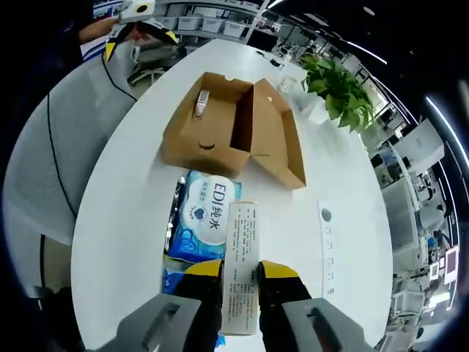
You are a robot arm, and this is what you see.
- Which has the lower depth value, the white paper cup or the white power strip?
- the white power strip
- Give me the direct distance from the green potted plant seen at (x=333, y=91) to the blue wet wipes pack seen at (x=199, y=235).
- 60.7cm
